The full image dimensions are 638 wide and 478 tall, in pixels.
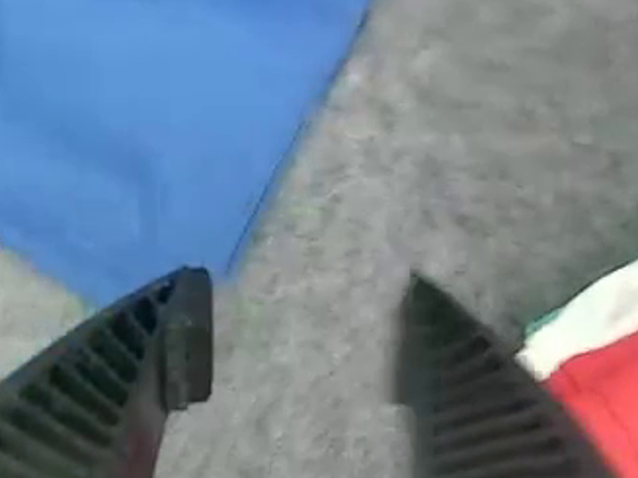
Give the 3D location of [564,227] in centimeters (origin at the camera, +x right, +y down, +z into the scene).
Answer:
(6.7, -0.3, 24.5)

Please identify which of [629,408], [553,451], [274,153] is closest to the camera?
[553,451]

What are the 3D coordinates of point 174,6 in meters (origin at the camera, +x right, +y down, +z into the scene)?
(-0.035, -0.056, 0.208)

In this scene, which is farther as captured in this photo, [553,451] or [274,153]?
[274,153]

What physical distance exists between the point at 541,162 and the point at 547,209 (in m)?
0.014

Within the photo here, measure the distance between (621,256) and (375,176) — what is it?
0.244 ft

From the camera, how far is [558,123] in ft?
0.768

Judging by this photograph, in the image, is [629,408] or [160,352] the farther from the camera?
[629,408]

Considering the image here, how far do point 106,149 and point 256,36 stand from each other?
4.7 centimetres

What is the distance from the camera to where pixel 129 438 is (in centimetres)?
10.0

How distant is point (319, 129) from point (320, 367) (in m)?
0.067

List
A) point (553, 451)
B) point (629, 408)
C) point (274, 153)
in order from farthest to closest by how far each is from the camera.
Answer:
1. point (274, 153)
2. point (629, 408)
3. point (553, 451)

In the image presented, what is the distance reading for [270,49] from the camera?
0.215 metres

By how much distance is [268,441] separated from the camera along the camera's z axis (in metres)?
0.252

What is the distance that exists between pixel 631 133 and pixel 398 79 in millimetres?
66

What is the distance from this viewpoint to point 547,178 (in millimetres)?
239

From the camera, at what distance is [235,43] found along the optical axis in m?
0.213

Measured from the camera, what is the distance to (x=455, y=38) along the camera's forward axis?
0.221 meters

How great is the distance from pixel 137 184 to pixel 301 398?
7.6 cm

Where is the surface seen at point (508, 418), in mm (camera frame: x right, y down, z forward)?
(21, 20, 102)

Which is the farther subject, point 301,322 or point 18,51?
point 301,322

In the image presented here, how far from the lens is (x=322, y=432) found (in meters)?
0.254

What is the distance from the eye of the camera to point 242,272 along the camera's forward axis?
234mm
